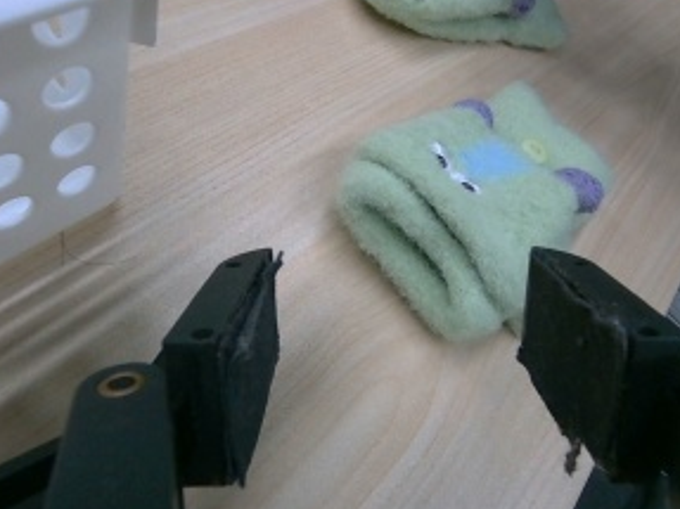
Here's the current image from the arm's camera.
The nearer to the camera, of point (498, 60) and point (148, 171), is point (148, 171).
From point (498, 60) to point (363, 72) it is 3.1 inches.
Measured from the camera, point (437, 5) is 8.5 inches away.
The z-distance from the camera to point (363, 72) is 8.1 inches.
